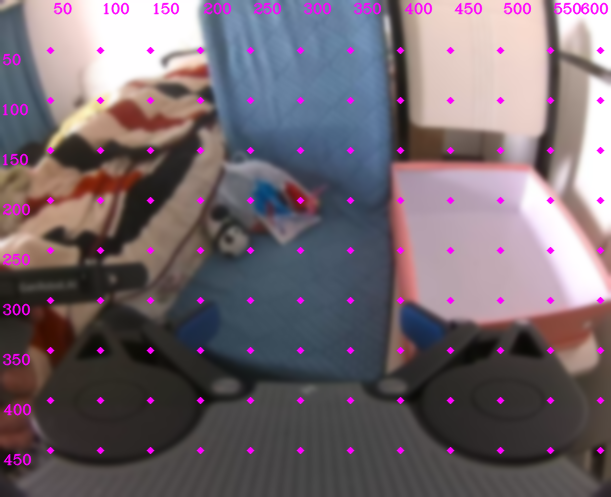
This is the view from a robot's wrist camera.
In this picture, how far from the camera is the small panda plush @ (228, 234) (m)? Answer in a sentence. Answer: The small panda plush @ (228, 234) is at a depth of 0.51 m.
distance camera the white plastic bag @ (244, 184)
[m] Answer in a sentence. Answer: The picture puts the white plastic bag @ (244, 184) at a depth of 0.59 m.
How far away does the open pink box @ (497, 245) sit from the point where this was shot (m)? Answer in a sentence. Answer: In camera coordinates, the open pink box @ (497, 245) has a depth of 0.45 m.
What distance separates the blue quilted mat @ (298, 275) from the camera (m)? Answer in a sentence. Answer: From where the picture was taken, the blue quilted mat @ (298, 275) is about 0.47 m away.
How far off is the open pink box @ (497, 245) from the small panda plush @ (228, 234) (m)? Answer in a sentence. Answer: Taking depth into account, the small panda plush @ (228, 234) and the open pink box @ (497, 245) are 0.50 m apart.
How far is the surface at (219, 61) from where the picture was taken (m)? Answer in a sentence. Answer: The surface at (219, 61) appears at a camera distance of 0.48 m.
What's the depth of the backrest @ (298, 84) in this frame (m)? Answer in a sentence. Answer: The distance between the camera and the backrest @ (298, 84) comes out to 0.48 m.
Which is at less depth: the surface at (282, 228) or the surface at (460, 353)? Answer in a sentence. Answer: Between the surface at (282, 228) and the surface at (460, 353), the one that comes first in depth is the surface at (460, 353).
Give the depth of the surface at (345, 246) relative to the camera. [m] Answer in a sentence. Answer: The z-distance from the camera to the surface at (345, 246) is 0.51 m.
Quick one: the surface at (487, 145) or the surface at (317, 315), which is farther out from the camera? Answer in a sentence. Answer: Comparing the surface at (317, 315) with the surface at (487, 145), the object at greater depth is the surface at (487, 145).
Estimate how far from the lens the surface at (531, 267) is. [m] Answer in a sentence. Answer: The surface at (531, 267) lies at roughly 0.39 m from the camera.
